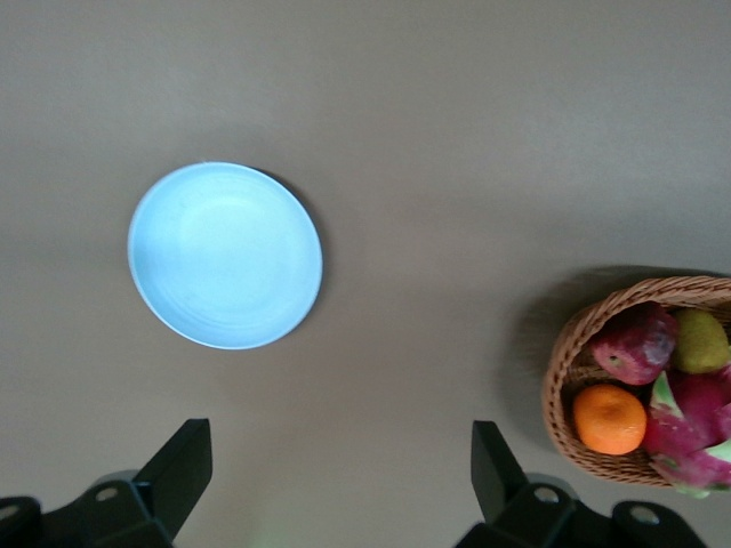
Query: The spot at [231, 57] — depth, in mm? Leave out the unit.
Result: 430
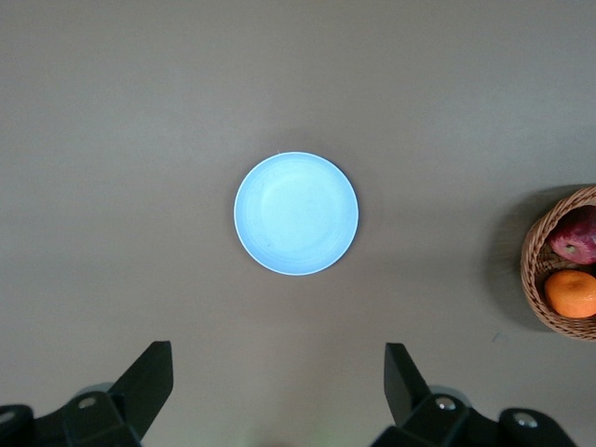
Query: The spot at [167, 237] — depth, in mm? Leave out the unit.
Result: 620
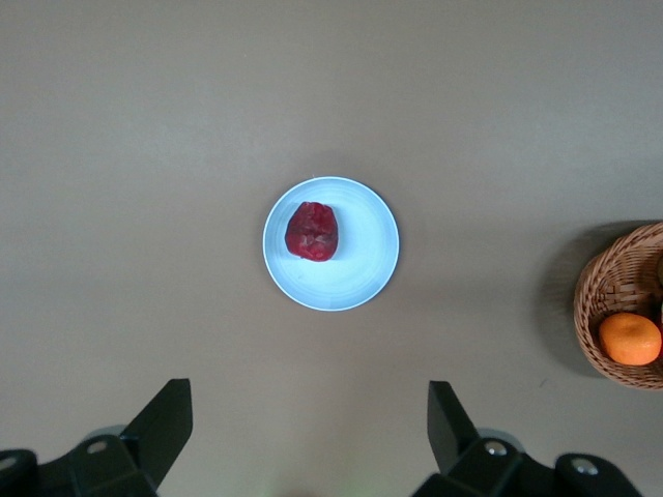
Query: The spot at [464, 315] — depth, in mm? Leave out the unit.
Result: 625
